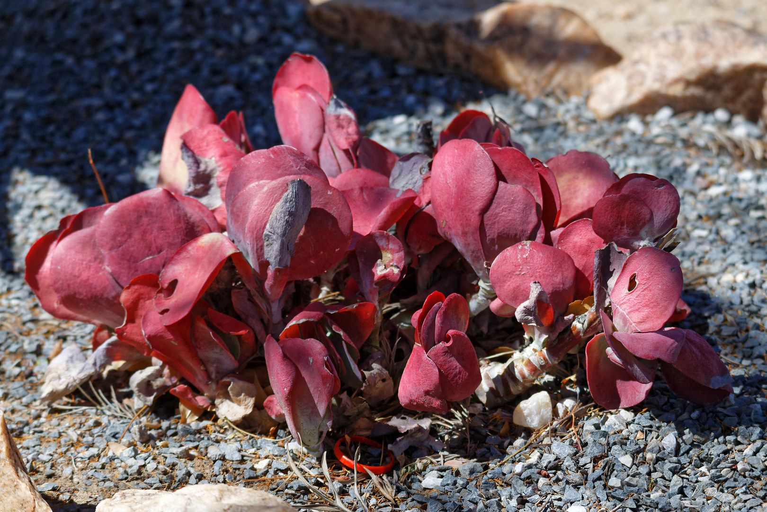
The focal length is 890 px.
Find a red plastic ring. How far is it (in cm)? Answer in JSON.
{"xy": [359, 465], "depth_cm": 58.4}
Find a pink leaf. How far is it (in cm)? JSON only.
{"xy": [463, 197], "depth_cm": 57.8}
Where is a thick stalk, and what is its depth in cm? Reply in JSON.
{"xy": [533, 361], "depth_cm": 58.3}
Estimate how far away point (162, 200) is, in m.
0.608
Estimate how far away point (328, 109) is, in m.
0.648
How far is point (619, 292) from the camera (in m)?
0.549
